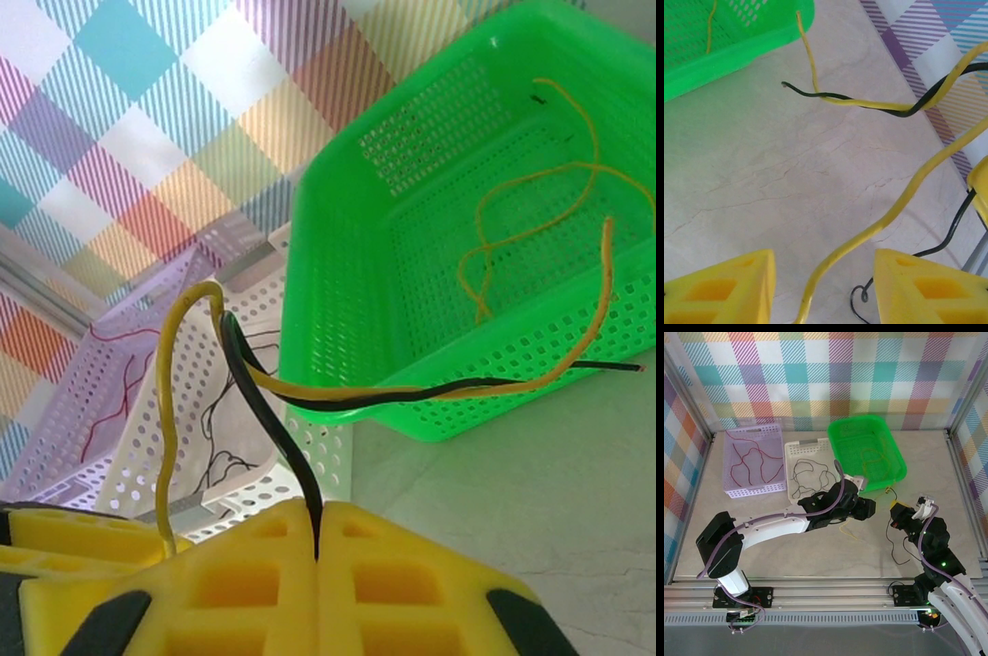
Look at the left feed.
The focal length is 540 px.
- Estimate how far pixel x=409, y=137 lies from pixel x=481, y=404 in the physical scene. Report lengths in millimetres. Leave out the unit.
= 328
- For pixel x=550, y=265 and pixel x=409, y=137, which is farther from the camera?
= pixel x=409, y=137
- Say how far pixel x=528, y=493 is from pixel x=367, y=288. Report lengths in millimetres. Leave out the unit.
= 229
- Looking at this photo, is pixel x=103, y=382 or pixel x=528, y=493 farther from where the picture was taken?
= pixel x=103, y=382
- For the log: distance between pixel x=18, y=225 and pixel x=103, y=382 in millimetres? Leave out the unit.
= 283
- Give me the range from the camera to pixel x=481, y=404. Report lengths in millimetres. Leave out the unit.
= 309
- Estimate depth: pixel x=18, y=225. Report lengths in millimetres. Leave out the unit.
= 811
